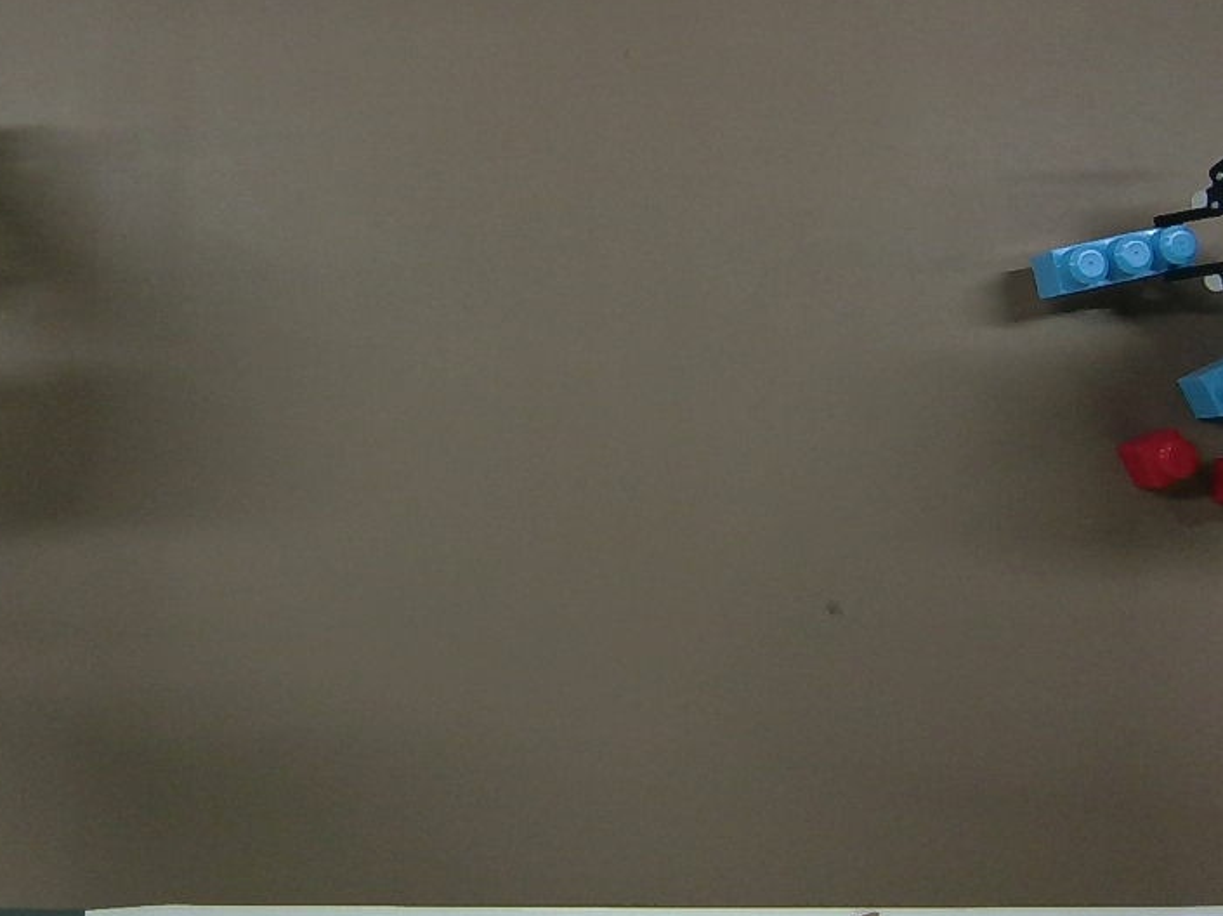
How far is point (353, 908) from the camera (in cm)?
81.4
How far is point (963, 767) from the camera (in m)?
0.818
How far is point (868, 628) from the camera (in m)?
0.837
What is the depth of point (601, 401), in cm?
85.0
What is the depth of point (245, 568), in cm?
84.0
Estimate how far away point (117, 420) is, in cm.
84.4
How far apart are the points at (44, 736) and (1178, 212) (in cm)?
85.0
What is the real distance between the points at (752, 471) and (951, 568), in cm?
15.7
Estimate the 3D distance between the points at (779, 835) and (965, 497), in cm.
26.7
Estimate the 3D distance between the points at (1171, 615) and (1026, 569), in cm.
10.7
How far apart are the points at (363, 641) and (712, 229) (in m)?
0.384
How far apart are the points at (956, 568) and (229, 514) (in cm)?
51.7
